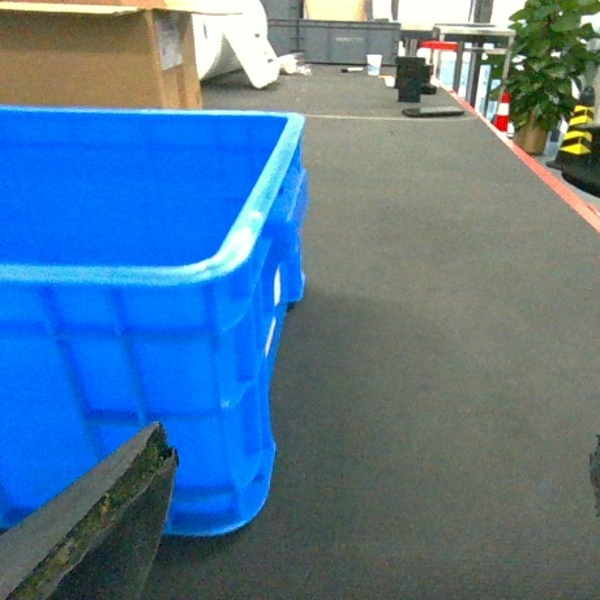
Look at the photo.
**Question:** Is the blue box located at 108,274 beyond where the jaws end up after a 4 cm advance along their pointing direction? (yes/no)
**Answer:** Yes

